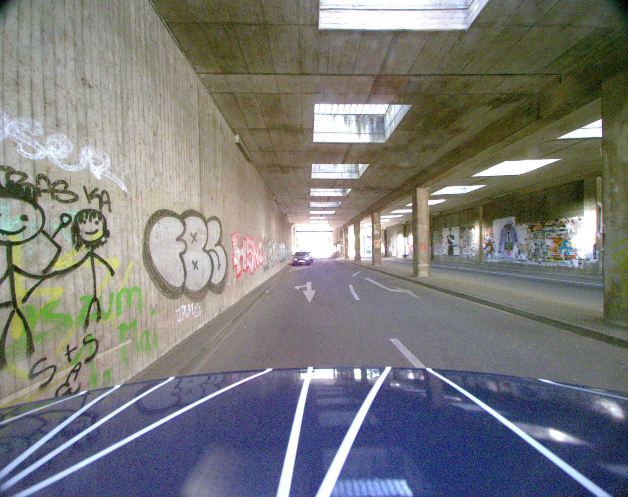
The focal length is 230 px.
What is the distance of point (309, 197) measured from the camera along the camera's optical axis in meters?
14.6

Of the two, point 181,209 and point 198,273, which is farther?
point 198,273

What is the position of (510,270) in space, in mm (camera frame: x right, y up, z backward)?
(11977, -1358, -14302)

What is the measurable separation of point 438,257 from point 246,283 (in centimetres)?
2228

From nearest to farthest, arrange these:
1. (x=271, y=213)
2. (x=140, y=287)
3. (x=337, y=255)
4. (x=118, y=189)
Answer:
(x=118, y=189) < (x=140, y=287) < (x=271, y=213) < (x=337, y=255)

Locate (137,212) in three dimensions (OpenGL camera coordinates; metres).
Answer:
(-2.22, 0.44, -2.87)

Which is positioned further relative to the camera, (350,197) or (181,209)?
(350,197)

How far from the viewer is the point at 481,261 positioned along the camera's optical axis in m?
17.8

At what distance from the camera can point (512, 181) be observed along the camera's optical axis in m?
12.3

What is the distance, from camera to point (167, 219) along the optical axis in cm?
346

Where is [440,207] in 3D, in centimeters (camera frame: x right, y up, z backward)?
(1076, 351, -1994)

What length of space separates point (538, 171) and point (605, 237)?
29.9 ft

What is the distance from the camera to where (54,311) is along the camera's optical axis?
189 cm

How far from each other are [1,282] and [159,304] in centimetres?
176

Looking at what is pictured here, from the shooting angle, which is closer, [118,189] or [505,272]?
[118,189]

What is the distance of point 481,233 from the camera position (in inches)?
703

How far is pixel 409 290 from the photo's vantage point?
28.7ft

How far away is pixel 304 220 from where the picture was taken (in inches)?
1055

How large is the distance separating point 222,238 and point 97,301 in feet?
11.5

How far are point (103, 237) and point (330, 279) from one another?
10.6 meters

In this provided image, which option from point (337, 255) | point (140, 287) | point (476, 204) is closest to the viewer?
point (140, 287)

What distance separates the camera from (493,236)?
1700 centimetres

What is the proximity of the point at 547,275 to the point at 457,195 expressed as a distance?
6.36m
